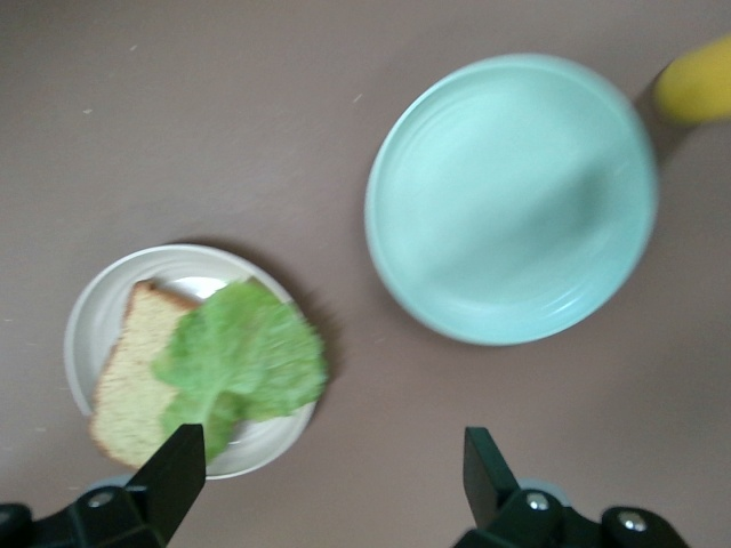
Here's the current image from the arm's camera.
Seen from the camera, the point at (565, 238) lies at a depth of 33.2 centimeters.
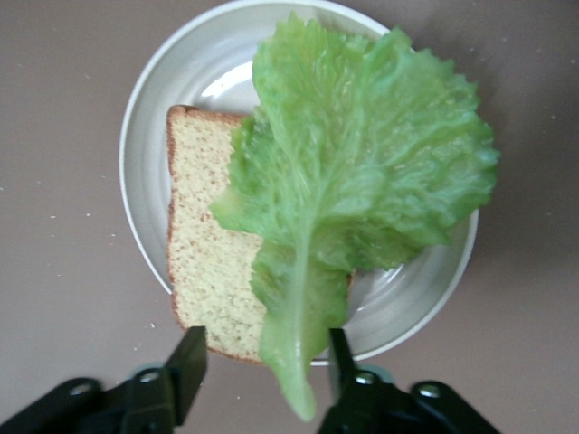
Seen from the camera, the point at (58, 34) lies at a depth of 23.3 centimeters.
